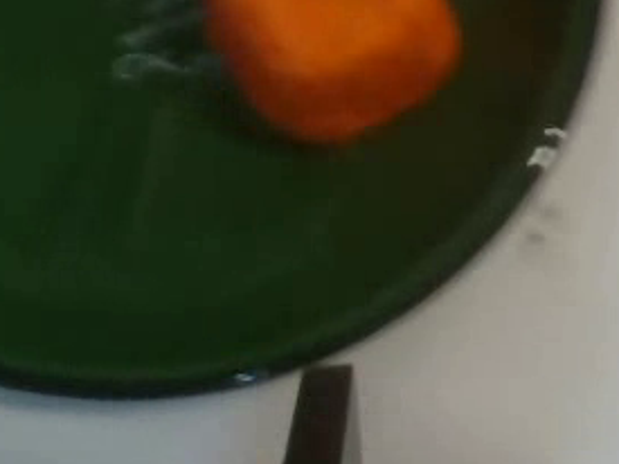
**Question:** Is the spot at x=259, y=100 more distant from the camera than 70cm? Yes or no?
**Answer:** No.

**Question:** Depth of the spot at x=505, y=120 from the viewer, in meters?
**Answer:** The camera is 0.323m from the spot at x=505, y=120.

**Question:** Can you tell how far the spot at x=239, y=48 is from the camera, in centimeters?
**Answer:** 30.8cm or so.

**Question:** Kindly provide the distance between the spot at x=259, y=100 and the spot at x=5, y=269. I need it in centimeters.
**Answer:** Around 7.6cm, point to point.

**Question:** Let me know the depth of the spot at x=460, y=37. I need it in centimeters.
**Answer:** I'd say 34.4cm.

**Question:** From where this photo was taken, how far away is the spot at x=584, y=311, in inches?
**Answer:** 13.2in or so.

